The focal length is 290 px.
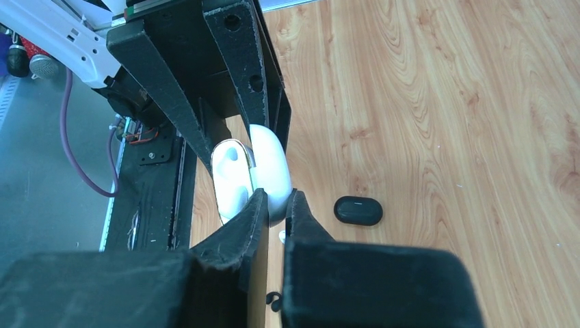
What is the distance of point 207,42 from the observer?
15.4 centimetres

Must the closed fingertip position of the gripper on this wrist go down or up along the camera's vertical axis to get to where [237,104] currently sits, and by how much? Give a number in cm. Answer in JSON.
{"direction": "up", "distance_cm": 5.2}

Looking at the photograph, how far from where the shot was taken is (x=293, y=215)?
10.5cm

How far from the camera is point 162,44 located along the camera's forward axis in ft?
0.483

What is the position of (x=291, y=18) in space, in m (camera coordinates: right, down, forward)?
(0.010, -0.299, 0.605)

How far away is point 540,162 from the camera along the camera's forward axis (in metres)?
0.399

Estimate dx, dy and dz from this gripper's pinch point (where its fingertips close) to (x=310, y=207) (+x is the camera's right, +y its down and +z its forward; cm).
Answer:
(4.2, 5.0, 29.6)

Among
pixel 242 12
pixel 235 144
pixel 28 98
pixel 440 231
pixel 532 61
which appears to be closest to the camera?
pixel 242 12

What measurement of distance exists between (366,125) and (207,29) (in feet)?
1.221

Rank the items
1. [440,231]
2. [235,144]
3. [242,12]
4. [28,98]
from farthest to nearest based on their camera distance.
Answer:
[28,98] > [440,231] > [235,144] > [242,12]

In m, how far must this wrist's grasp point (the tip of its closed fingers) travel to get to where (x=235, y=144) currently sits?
0.037

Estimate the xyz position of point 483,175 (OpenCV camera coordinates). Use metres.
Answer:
(0.276, 0.018, 0.409)

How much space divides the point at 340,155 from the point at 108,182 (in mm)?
427

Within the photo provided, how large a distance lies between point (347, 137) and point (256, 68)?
0.347 meters

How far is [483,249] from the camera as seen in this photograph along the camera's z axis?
37.5 cm

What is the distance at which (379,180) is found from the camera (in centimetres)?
43.8

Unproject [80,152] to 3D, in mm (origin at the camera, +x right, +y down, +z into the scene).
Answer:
(-417, -21, 587)

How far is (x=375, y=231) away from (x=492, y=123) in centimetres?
24.2

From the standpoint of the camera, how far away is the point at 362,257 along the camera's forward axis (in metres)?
0.033

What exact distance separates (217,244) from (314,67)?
50.9cm

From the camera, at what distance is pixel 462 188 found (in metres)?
0.409

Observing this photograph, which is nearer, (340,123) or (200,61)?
(200,61)

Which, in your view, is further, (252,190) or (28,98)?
(28,98)

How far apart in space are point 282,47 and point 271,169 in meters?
0.499

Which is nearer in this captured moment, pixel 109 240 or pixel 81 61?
pixel 81 61

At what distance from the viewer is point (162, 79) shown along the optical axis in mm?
148

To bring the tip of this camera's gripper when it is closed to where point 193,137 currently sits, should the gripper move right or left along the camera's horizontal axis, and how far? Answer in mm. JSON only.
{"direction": "left", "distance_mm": 47}
